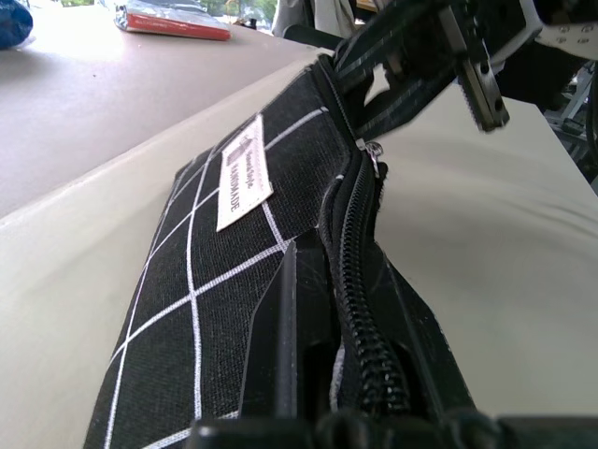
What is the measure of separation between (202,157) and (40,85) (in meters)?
0.227

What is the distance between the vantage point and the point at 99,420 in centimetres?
12.0

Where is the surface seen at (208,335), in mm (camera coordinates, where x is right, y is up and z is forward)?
(-26, -32, 108)

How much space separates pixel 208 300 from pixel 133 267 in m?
0.087

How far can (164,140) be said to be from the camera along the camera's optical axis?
29.1 cm

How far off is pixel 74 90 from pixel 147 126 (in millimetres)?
98

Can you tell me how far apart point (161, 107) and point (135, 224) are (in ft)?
0.566

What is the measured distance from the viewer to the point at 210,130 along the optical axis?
31.8 centimetres

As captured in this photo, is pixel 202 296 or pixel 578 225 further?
pixel 578 225

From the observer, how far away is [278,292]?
0.070m

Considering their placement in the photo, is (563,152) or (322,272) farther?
(563,152)

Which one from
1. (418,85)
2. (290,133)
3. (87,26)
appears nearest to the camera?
(290,133)

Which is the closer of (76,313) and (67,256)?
(76,313)

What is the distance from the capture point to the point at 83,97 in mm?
328

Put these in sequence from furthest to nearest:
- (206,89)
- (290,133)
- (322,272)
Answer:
(206,89) > (290,133) > (322,272)

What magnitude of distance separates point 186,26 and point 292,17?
1.772ft

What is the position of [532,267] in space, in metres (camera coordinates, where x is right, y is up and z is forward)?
(0.157, -0.028, 0.243)

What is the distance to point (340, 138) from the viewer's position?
0.391ft

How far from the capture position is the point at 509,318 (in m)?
0.202

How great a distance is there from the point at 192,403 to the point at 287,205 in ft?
0.205

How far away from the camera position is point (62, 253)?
184 millimetres

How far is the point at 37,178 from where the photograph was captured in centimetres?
22.7

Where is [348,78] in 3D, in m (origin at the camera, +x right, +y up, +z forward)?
(0.021, 0.061, 0.150)
